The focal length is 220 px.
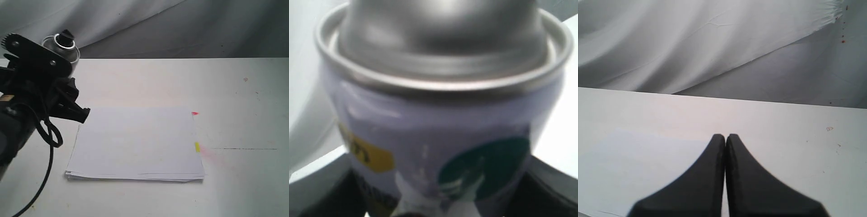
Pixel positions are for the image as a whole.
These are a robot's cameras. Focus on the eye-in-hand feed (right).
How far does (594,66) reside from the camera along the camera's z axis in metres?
1.247

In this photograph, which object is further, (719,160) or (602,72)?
(602,72)

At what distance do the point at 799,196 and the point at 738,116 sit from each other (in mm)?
570

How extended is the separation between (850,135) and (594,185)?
1.754ft

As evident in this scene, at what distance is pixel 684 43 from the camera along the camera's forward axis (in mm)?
1018

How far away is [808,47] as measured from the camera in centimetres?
84.5

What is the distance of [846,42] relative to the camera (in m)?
0.795

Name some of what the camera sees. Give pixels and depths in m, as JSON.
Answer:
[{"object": "paper", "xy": [632, 167], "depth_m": 0.451}]

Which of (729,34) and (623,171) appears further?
(729,34)

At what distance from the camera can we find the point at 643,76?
3.859ft

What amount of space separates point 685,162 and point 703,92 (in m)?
0.680

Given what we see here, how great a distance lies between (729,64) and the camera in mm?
992

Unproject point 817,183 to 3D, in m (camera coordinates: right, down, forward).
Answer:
(0.162, 0.144, 0.382)

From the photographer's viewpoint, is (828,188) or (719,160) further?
(828,188)

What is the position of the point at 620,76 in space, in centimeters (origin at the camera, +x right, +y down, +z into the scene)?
(-57.0, -12.7, 125.6)

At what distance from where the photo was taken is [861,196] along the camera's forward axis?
351 mm

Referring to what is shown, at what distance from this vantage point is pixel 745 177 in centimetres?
7.4

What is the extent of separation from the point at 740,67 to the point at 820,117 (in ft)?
1.550
